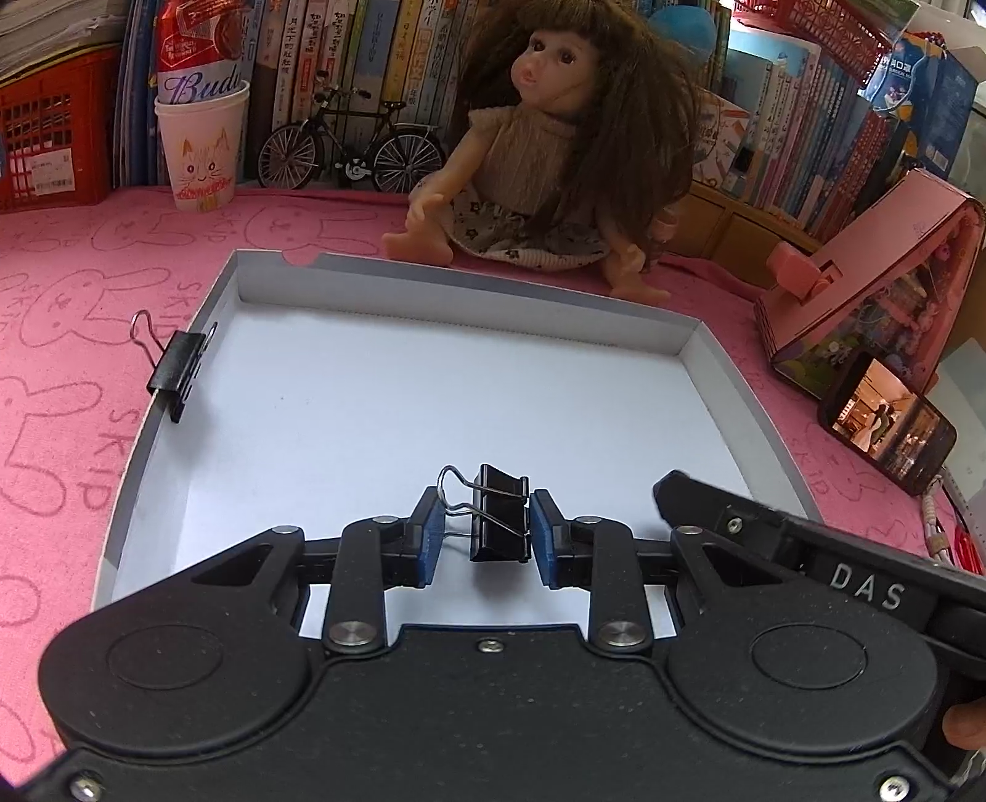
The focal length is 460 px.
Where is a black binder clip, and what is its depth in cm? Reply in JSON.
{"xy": [498, 508], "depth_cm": 15.4}
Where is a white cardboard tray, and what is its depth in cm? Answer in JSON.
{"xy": [347, 377], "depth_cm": 21.5}
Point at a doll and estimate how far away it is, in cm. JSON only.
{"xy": [570, 165], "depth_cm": 30.1}
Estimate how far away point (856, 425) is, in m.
0.31
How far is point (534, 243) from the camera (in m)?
0.34
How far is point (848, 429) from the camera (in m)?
0.31
